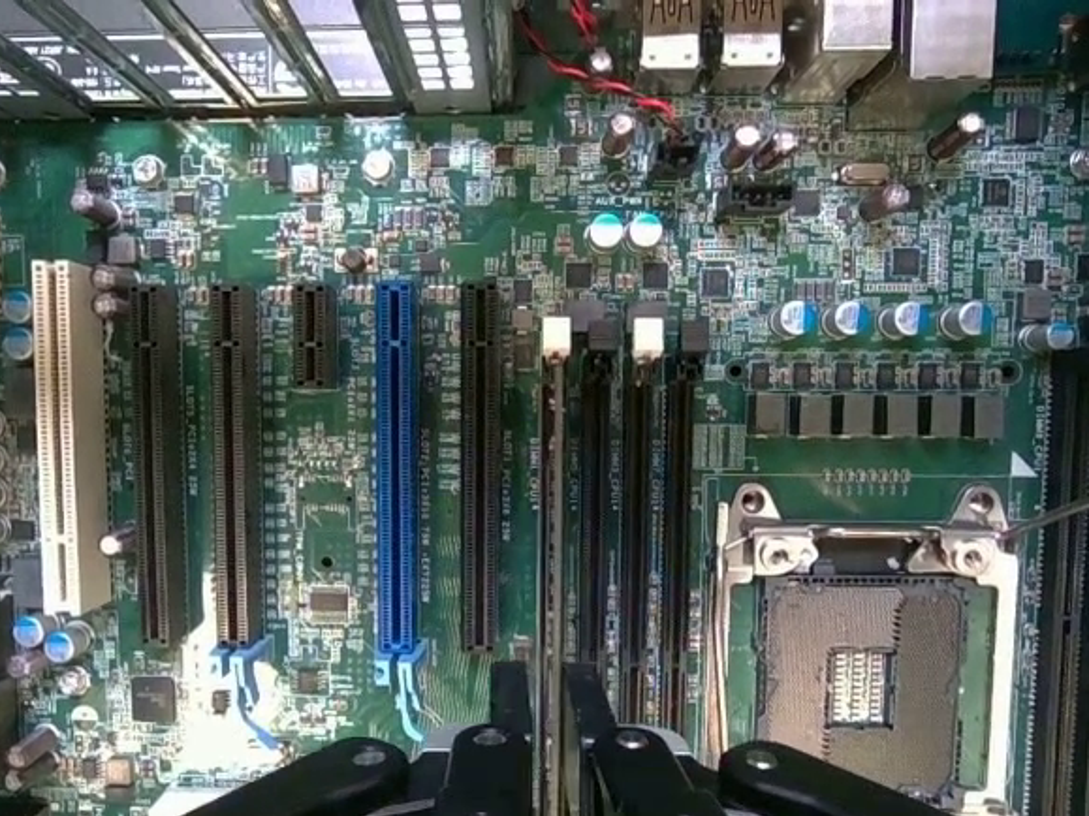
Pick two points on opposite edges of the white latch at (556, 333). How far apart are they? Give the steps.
True size ≈ 1.1 cm
Edges: (556, 316), (556, 363)
Size in pixels = 363 - 316 = 47 px
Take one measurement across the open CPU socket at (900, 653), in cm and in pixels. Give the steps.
True size ≈ 7.6 cm
Edges: (714, 647), (1017, 658)
Size in pixels = √((1017 - 714)² + (658 - 647)²) = 303 px
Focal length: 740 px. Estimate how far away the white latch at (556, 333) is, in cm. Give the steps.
Depth = focal length · true size / size in pixels = 740 · 1.1 / 47 = 17.3 cm
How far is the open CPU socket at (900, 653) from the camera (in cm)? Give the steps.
Depth = focal length · true size / size in pixels = 740 · 7.6 / 303 = 18.6 cm
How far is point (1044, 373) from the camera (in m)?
0.179
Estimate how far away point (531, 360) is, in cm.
18.4
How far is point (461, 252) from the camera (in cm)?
18.4
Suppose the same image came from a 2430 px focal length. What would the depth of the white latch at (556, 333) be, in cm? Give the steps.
Depth = focal length · true size / size in pixels = 2430 · 1.1 / 47 = 56.9 cm
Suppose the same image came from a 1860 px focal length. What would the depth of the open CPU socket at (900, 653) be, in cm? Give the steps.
Depth = focal length · true size / size in pixels = 1860 · 7.6 / 303 = 46.7 cm
